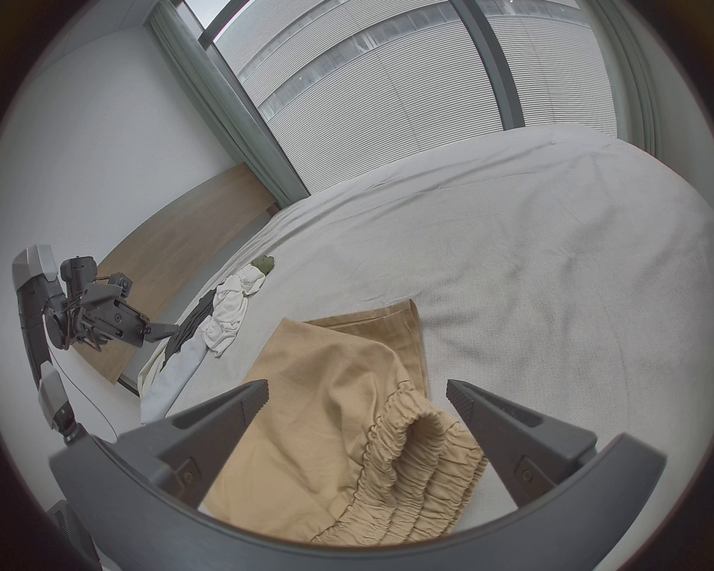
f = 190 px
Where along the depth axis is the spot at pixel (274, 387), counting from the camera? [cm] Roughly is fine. Approximately 16 cm.
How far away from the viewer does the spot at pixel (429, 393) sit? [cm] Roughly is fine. 13 cm or so.
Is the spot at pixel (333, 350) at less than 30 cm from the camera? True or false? True
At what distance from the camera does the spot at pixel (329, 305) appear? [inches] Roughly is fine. Roughly 11 in from the viewpoint.
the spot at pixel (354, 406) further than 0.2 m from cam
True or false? False
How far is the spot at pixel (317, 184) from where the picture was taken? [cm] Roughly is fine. Somewhere near 126 cm.
